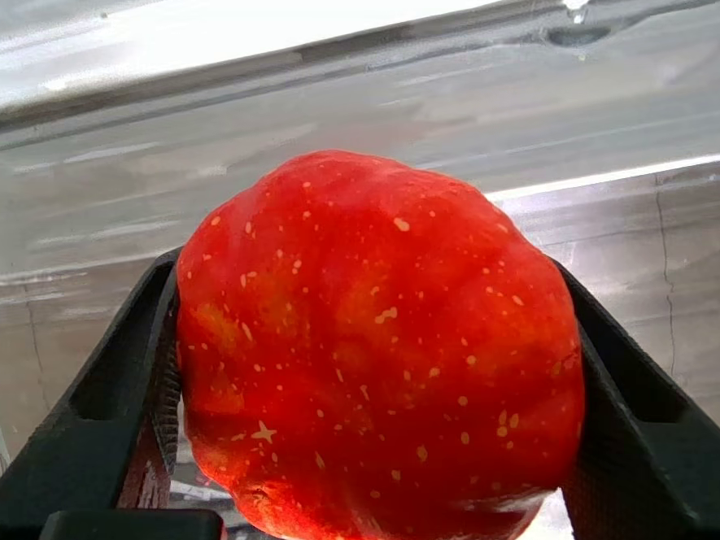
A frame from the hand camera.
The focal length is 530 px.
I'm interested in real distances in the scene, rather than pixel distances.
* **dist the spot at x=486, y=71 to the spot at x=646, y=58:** 5.7 cm
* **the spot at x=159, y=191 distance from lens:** 20.8 cm
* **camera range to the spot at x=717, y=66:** 20.1 cm
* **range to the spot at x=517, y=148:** 20.6 cm
